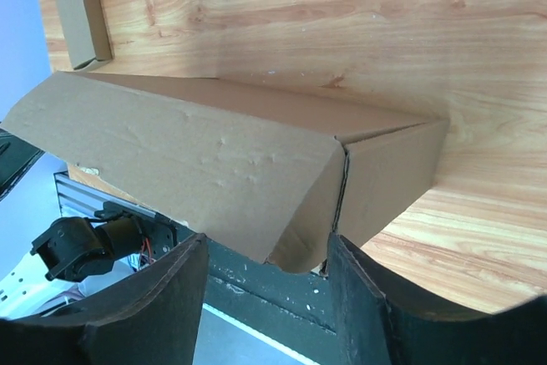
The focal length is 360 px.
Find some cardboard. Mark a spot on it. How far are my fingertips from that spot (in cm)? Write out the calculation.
Where the fingertips would meet: at (252, 242), depth: about 14.9 cm
Cardboard: at (269, 166), depth: about 15.8 cm
Ahead = object depth - fingertip depth = 15.8 - 14.9 = 0.9 cm
Right of the fingertips: about 0.7 cm
Down from the fingertips: about -3.2 cm
Distance = sqrt(ahead^2 + right^2 + down^2) = sqrt(0.9^2 + 0.7^2 + (-3.2)^2) = 3.4 cm
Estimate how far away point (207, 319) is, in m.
0.553
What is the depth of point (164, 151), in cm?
18.5
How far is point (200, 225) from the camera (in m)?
0.153
